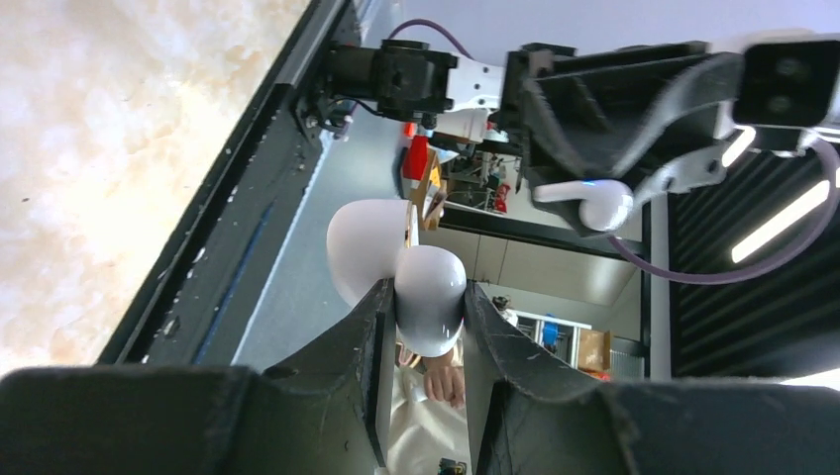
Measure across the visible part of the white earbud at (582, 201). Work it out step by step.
Actual size ≈ 1.5 cm
Opposite edges: (582, 181), (582, 222)
Size in pixels = 222 - 181 = 41 px
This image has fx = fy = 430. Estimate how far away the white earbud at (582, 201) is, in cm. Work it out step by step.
Distance from the camera = focal length · actual size / size in pixels = 430 · 1.5 / 41 = 15.7 cm
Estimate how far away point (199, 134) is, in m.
0.338
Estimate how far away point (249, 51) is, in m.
0.379
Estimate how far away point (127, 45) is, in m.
0.261
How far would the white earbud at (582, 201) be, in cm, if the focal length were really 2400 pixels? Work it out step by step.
Distance from the camera = focal length · actual size / size in pixels = 2400 · 1.5 / 41 = 87.8 cm
